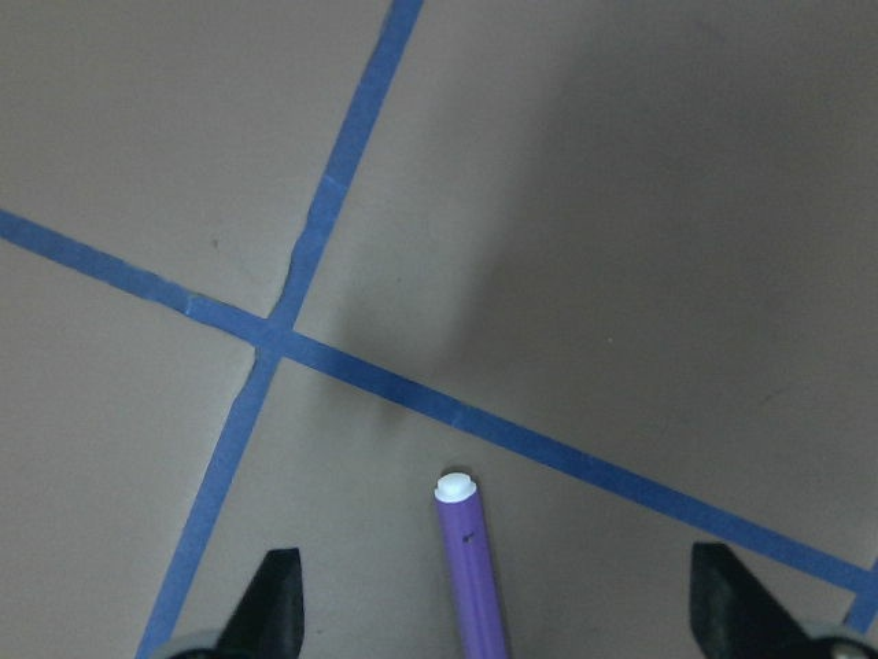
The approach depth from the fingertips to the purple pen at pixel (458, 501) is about 5.7 cm.
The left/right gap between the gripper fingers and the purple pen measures 0.7 cm left.
